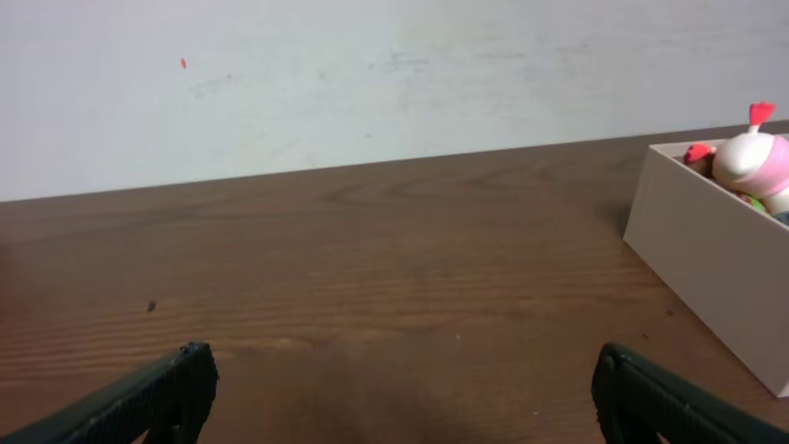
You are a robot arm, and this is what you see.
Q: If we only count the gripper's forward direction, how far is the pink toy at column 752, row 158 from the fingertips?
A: Approximately 0.238 m.
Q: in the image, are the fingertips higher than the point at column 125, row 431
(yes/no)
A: Yes.
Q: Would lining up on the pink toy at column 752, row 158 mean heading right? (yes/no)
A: Yes.
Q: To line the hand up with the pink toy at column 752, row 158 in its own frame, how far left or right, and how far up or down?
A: Right: 0.285 m / down: 0.022 m.
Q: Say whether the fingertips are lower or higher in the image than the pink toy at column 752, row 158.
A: Lower.
